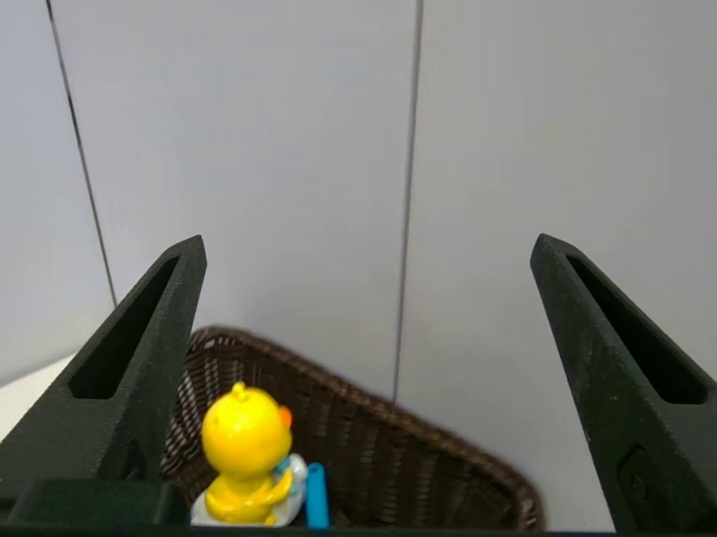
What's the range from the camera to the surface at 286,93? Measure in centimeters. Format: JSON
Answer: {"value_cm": 31.2}
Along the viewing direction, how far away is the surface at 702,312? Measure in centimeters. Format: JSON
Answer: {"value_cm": 21.2}
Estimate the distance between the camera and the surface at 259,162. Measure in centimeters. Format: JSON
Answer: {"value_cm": 34.9}
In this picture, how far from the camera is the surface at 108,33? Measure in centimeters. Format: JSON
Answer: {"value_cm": 41.1}
